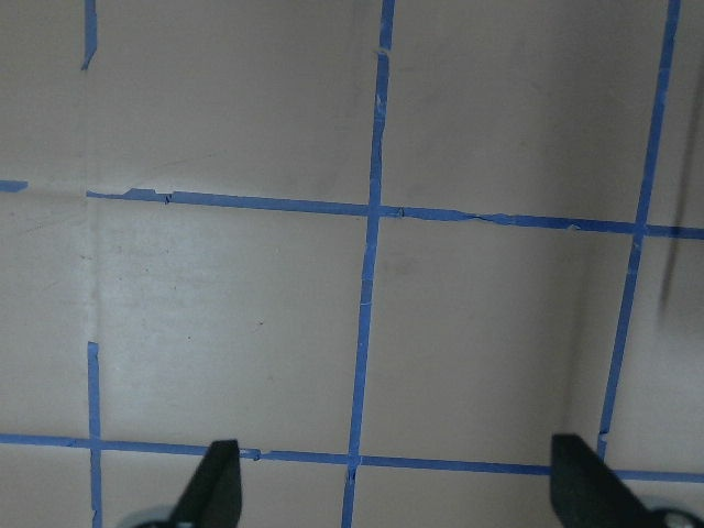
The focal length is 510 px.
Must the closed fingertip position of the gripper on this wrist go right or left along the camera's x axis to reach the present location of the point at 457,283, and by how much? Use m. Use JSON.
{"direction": "right", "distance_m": 0.081}

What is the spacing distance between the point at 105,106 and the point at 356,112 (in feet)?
0.696

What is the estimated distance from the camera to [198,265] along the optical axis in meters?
0.455

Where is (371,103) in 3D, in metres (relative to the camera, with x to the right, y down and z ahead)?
(0.014, -0.135, 0.432)

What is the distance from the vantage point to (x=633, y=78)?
43.1cm

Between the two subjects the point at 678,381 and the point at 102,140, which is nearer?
the point at 102,140

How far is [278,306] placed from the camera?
1.518ft

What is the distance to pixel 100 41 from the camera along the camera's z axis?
0.420 metres

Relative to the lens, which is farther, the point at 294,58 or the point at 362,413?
the point at 362,413

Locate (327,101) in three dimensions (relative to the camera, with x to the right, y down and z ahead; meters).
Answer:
(-0.023, -0.137, 0.432)

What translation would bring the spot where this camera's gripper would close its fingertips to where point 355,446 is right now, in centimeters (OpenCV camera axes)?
(-1.0, 11.6, 32.8)

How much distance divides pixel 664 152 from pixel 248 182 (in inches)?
14.26

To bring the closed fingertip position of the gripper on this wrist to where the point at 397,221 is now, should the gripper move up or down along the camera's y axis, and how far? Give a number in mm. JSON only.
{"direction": "up", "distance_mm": 95}

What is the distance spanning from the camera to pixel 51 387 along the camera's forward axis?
474 millimetres

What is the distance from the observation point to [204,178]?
0.442m

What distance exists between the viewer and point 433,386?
47.8 centimetres

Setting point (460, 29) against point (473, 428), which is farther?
point (473, 428)

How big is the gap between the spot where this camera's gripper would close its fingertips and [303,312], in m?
0.310

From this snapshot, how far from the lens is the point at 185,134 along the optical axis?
0.435 meters

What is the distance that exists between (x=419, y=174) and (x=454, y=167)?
0.031 m

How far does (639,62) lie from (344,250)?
0.970 ft

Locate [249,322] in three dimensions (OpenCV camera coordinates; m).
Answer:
(-0.096, 0.053, 0.465)

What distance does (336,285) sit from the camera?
0.460m

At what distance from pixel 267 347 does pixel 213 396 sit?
0.071 m

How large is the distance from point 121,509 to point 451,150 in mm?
462
